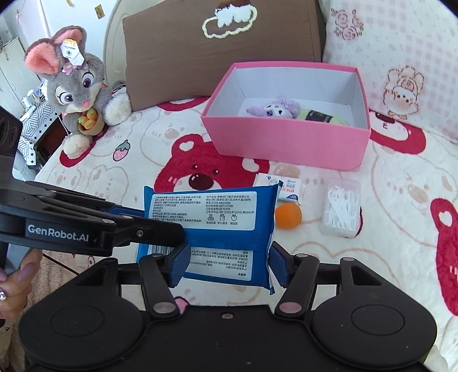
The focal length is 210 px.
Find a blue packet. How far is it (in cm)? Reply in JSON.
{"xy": [229, 225], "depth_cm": 13.3}
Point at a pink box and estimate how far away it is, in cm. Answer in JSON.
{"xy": [331, 89], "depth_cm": 38.6}
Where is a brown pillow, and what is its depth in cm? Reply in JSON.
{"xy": [179, 53], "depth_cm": 46.1}
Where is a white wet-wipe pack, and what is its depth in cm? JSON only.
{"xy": [293, 189], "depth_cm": 32.8}
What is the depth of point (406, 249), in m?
0.231
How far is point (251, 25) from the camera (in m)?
0.342
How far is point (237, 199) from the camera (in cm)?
13.4
